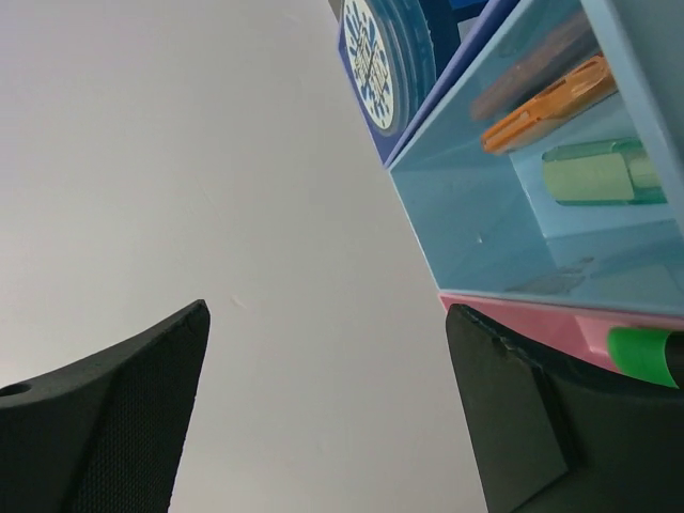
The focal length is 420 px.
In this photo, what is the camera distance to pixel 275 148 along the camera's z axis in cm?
43.7

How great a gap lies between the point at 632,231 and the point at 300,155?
33.2 centimetres

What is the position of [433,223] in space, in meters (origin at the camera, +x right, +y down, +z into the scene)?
(0.050, -0.019, 0.231)

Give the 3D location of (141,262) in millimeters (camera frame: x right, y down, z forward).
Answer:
(-201, 4, 417)

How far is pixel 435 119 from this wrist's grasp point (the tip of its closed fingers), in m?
0.08

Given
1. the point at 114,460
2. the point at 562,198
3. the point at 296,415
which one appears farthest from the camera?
the point at 296,415

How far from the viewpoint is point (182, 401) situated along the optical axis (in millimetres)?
120

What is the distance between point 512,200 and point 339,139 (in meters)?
0.25

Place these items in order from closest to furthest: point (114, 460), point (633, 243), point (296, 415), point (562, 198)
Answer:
point (114, 460) → point (633, 243) → point (562, 198) → point (296, 415)

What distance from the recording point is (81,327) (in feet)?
1.34

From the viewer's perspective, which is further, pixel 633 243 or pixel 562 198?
pixel 562 198

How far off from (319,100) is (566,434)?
1.393ft

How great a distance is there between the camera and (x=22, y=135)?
16.40 inches

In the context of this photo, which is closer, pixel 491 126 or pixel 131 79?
pixel 491 126

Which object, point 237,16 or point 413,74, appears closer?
point 413,74

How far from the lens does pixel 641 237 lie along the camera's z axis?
147 mm

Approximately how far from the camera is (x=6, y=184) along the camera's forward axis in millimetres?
411

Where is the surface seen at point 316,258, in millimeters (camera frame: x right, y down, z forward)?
(-27, -1, 432)

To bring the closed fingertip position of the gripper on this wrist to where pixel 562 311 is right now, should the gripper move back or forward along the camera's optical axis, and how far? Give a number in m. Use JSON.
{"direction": "back", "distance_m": 0.027}

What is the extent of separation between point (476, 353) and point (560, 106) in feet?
0.34

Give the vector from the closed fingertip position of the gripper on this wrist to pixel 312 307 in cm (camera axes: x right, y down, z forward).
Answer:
(-2.7, 3.1, 27.8)

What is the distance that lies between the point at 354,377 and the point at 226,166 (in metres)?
0.25

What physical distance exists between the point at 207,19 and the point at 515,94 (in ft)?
1.31

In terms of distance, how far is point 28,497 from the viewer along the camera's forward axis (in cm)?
6.3

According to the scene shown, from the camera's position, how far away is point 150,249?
0.42 metres

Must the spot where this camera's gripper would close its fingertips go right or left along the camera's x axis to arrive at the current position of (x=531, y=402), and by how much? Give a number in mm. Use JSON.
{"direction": "right", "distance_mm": 43}

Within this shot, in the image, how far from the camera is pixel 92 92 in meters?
0.43
